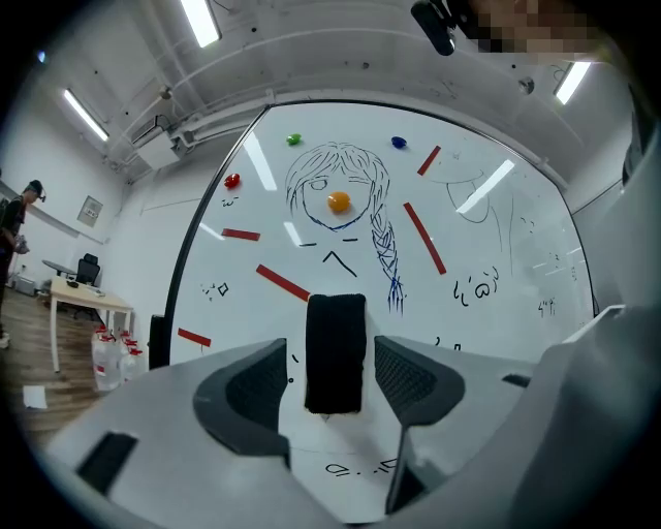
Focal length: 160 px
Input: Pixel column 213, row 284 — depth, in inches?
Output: 6.8 in
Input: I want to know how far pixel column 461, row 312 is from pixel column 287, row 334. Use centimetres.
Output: 20.4 cm
